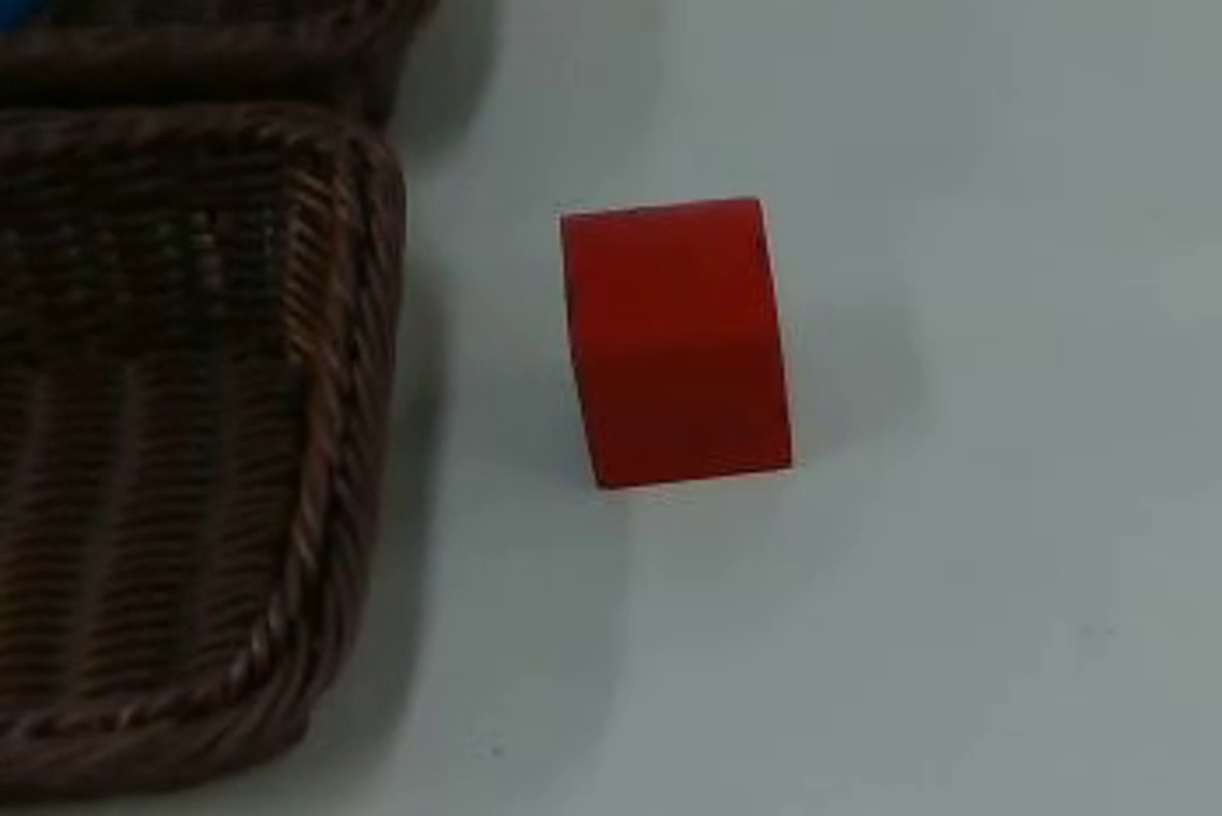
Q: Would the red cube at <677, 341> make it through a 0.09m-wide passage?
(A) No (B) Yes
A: (B) Yes
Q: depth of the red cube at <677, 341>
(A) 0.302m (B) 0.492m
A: (B) 0.492m
